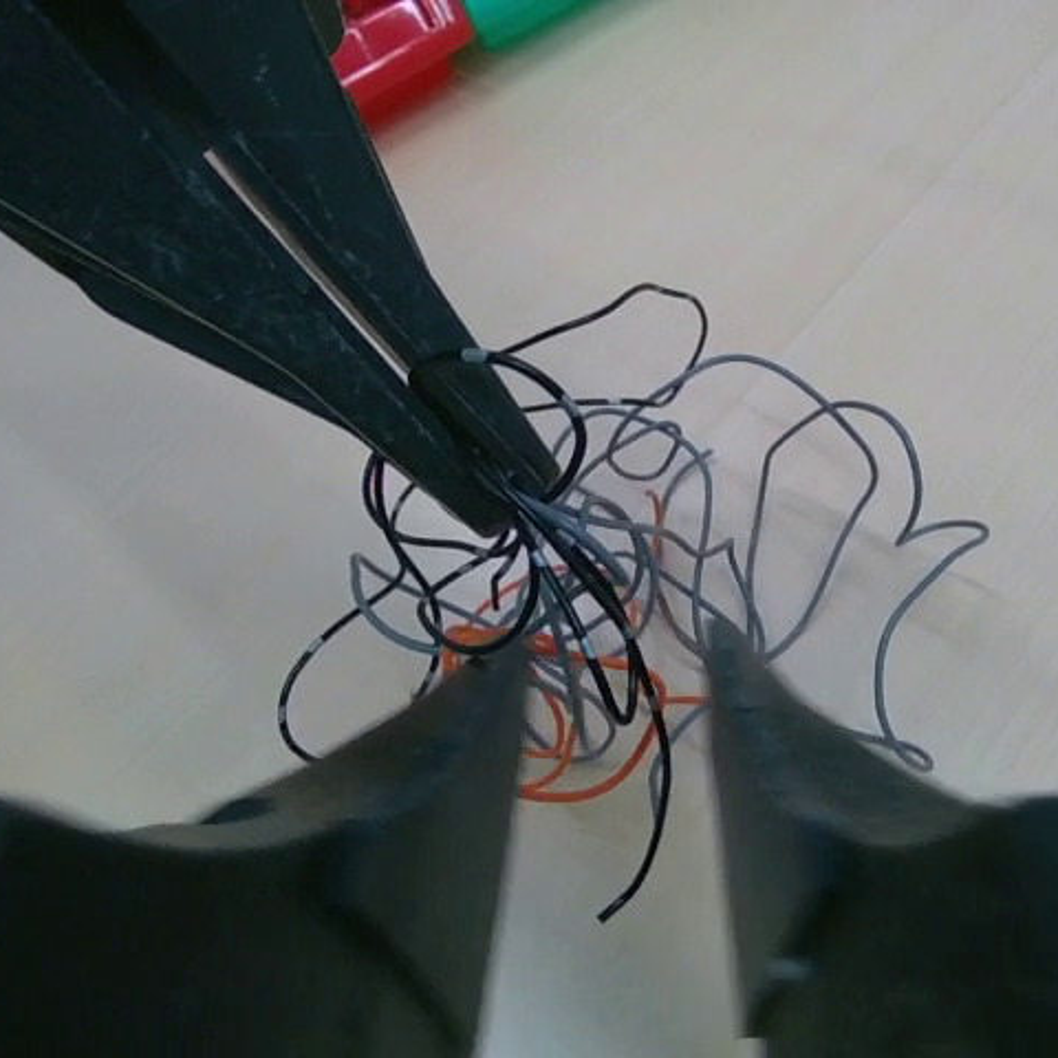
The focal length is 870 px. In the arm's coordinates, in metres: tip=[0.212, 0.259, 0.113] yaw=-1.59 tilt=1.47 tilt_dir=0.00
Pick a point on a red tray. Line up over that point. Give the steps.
Red tray: pixel (400, 42)
Going straight down, the gripper lands at: (697, 809)
Offset right in the picture ≈ -0.109 m
Offset up in the picture ≈ 0.322 m
Picture right, in the arm's axes = (cos(yaw), sin(yaw)) = (cos(-1.59), sin(-1.59)) = (-0.019, -1.000)
Picture up, in the arm's axes = (-sin(yaw), cos(yaw)) = (1.000, -0.019)
Move = offset right · picture right + offset up · picture up = -0.109 · (-0.019, -1.000) + 0.322 · (1.000, -0.019) = (0.324, 0.103) m
New position = tip + move = (0.212, 0.259) + (0.324, 0.103) = (0.536, 0.362) m
Length of the move = √(0.324² + 0.103²) = 0.340 m
Lined up to begin with (within 0.02 m)? 0.340 ≥ 0.02, so no
